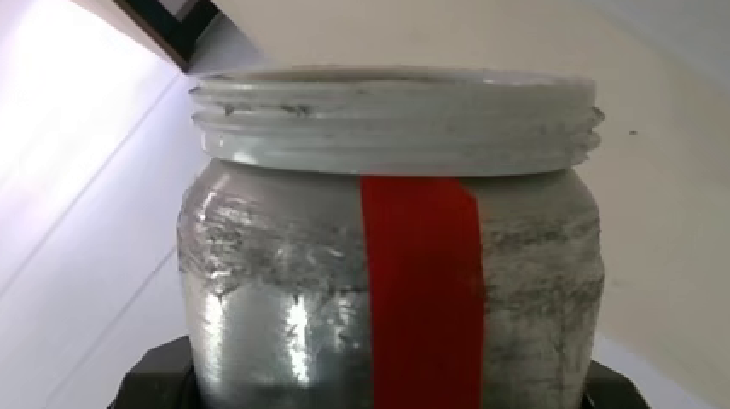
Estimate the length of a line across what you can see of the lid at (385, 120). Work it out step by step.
Actual span ≈ 4.2 cm
Opposite edges: (195, 120), (599, 120)
Span in the image = 599 - 195 = 404 px
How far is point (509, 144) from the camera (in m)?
0.063
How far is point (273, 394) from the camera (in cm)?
6.6
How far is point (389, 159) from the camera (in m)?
0.062
